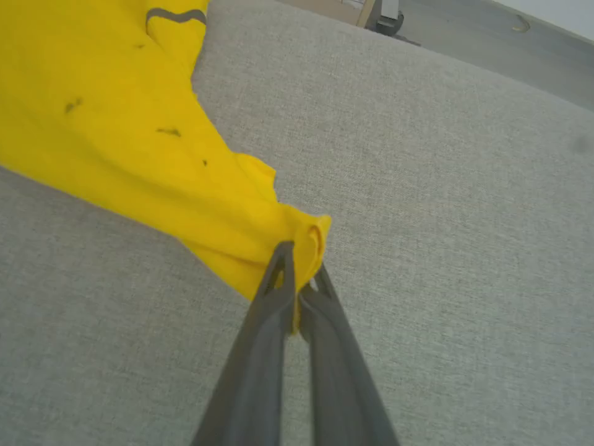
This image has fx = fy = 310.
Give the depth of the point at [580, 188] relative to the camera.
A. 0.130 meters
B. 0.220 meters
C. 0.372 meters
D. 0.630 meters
B. 0.220 meters
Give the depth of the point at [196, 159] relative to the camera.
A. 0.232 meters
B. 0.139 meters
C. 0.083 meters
B. 0.139 meters
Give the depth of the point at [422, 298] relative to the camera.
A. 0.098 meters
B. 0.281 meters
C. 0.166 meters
C. 0.166 meters
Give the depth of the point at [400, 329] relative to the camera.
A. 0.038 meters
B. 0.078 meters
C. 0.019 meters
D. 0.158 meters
D. 0.158 meters
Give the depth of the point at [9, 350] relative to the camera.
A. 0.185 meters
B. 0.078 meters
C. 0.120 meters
C. 0.120 meters
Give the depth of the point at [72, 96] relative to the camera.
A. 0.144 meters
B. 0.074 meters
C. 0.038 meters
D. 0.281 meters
A. 0.144 meters
